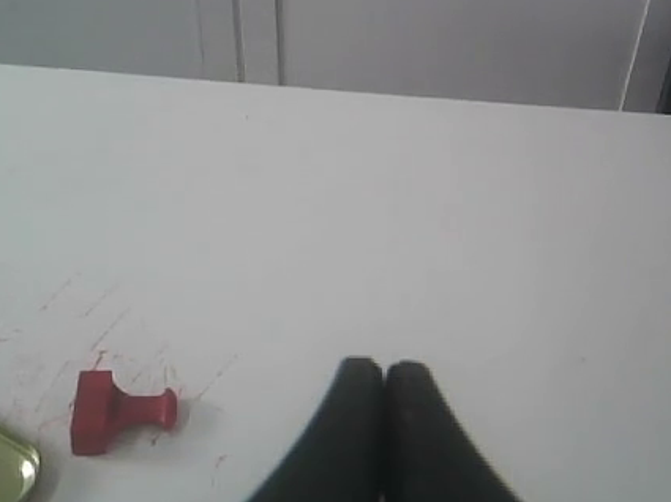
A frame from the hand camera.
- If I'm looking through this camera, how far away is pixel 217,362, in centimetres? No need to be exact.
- 49 cm, roughly.
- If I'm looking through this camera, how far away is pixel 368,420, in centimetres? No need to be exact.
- 9 cm, roughly.
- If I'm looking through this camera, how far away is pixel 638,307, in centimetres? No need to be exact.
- 52 cm, roughly.
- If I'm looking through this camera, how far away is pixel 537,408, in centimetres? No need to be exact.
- 46 cm, roughly.
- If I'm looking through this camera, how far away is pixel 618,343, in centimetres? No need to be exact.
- 49 cm, roughly.
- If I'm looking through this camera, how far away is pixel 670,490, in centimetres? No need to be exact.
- 41 cm, roughly.
